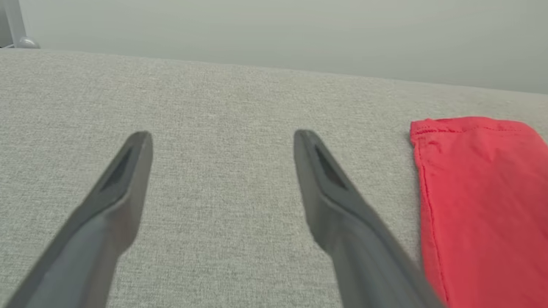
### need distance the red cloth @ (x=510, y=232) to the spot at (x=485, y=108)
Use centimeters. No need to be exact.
25 cm

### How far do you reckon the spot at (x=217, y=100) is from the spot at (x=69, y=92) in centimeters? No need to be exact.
14 cm

